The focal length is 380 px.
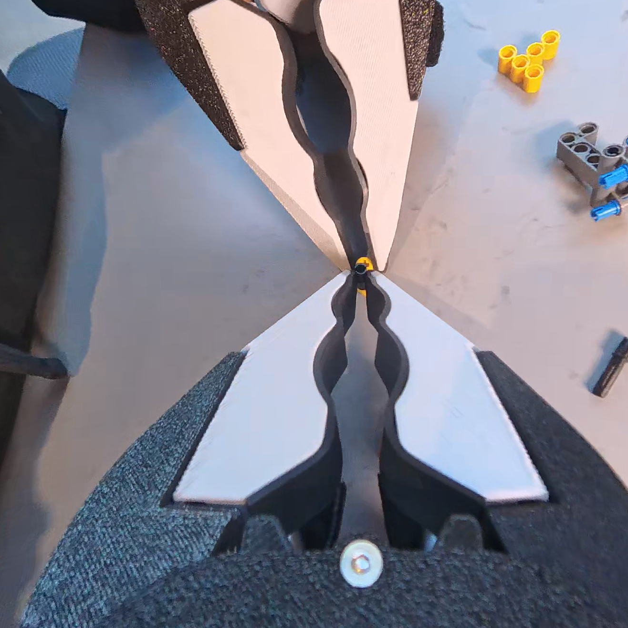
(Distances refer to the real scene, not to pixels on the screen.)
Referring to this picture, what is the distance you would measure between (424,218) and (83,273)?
0.186 m

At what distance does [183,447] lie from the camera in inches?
2.97

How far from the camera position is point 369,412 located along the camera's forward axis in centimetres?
15.3

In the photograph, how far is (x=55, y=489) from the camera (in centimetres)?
20.0

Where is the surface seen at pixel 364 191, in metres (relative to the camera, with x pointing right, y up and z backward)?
(0.020, 0.046, -0.142)

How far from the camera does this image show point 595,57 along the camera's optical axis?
152 mm

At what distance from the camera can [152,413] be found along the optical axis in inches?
7.52

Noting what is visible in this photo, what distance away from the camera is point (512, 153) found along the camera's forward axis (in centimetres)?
15.6

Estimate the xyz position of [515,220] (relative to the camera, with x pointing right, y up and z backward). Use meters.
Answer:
(0.084, 0.039, -0.148)

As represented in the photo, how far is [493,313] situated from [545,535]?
102 millimetres

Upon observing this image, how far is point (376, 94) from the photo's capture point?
12.6 centimetres

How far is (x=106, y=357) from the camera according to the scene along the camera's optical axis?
209mm

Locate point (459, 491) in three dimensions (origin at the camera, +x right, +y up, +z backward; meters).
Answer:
(0.025, -0.030, -0.062)

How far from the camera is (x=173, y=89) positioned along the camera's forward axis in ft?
0.797
